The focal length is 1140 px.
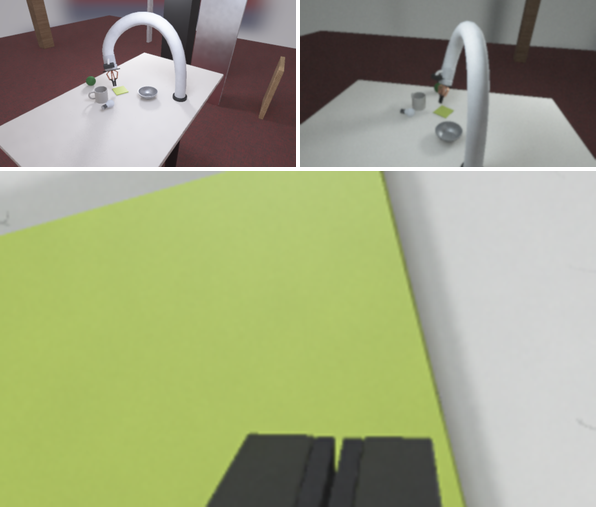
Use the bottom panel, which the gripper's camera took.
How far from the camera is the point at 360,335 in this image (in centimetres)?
17.0

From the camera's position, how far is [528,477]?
0.553ft

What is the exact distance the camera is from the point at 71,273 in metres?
0.18

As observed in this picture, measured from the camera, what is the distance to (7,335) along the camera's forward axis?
0.597ft
